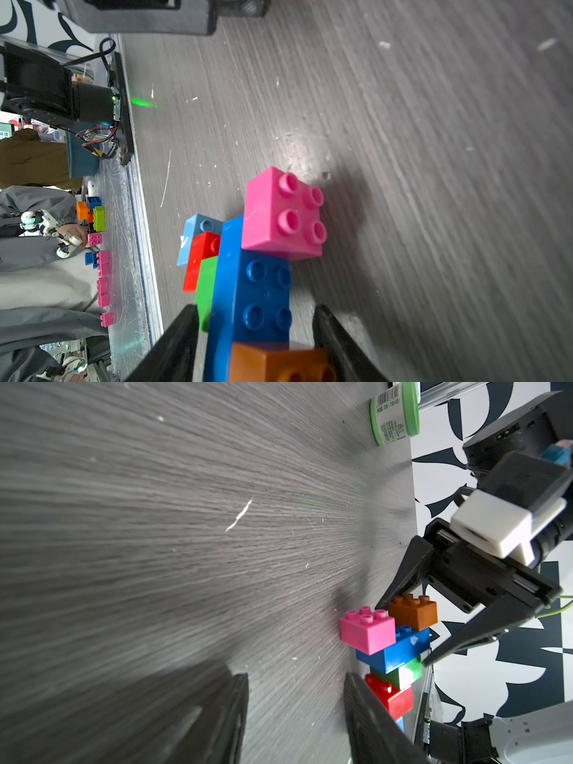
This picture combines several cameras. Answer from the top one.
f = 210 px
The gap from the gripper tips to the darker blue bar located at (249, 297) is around 0.016 meters.
